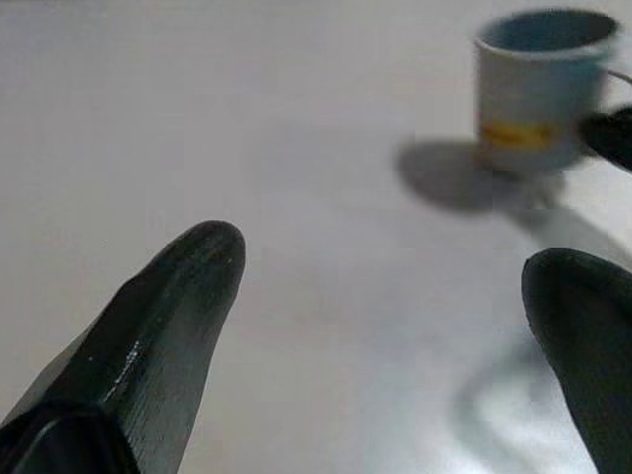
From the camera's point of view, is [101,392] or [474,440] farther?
[474,440]

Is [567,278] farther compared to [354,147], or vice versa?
[354,147]

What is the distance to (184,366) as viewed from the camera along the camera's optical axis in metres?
0.077

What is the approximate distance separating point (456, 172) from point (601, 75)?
0.101 metres

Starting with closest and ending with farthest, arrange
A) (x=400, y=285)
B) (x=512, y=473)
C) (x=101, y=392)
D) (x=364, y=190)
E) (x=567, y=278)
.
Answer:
1. (x=101, y=392)
2. (x=567, y=278)
3. (x=512, y=473)
4. (x=400, y=285)
5. (x=364, y=190)

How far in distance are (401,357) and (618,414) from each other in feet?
0.486

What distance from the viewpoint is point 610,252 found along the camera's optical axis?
273 mm

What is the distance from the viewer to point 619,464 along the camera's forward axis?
0.073m

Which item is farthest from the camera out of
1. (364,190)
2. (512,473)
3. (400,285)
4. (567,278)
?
(364,190)

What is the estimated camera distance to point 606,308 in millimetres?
75

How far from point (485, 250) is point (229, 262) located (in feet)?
0.678

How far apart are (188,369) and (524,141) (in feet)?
0.870

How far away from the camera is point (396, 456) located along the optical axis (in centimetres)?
18.7

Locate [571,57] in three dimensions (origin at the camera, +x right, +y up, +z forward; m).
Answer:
(0.135, 0.095, 0.251)

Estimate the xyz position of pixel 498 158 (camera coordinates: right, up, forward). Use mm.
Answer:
(116, 50, 304)

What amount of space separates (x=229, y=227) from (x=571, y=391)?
7.3cm

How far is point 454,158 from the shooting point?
0.336m

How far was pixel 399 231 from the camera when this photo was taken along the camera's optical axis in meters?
0.282

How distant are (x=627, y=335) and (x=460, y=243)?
209 millimetres

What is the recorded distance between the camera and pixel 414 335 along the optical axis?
22.7 centimetres

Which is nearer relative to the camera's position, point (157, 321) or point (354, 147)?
point (157, 321)

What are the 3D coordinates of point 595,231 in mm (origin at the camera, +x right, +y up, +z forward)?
(168, 3, 286)

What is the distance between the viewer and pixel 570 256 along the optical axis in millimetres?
85
